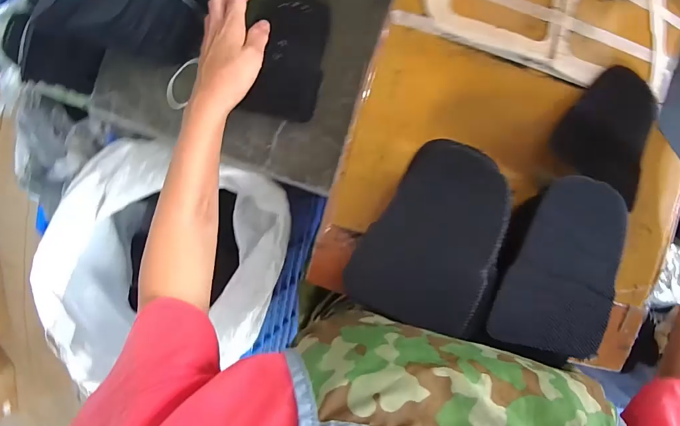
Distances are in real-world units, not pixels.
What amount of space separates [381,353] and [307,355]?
45 mm

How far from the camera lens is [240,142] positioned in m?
0.45

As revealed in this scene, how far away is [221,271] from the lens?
61.8 centimetres

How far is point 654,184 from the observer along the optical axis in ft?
1.07

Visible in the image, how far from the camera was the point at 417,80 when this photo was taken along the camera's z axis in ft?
1.22

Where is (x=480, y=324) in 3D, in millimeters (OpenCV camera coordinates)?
(112, 93, 309)

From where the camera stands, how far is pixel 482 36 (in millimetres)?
351

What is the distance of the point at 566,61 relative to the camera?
33.5 cm

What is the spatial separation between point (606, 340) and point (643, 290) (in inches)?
2.62

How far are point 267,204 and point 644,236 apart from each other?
0.45 metres

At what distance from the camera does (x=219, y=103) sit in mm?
347

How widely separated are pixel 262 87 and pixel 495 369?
362 millimetres

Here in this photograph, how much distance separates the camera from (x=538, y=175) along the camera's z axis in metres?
0.36

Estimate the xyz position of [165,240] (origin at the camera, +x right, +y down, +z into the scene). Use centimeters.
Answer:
(-15.6, 2.7, 34.2)

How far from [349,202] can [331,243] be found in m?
0.04

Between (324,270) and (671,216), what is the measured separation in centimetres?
37.4

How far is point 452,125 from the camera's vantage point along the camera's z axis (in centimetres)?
36.7

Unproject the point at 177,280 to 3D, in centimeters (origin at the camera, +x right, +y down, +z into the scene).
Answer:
(-14.8, 6.3, 34.6)
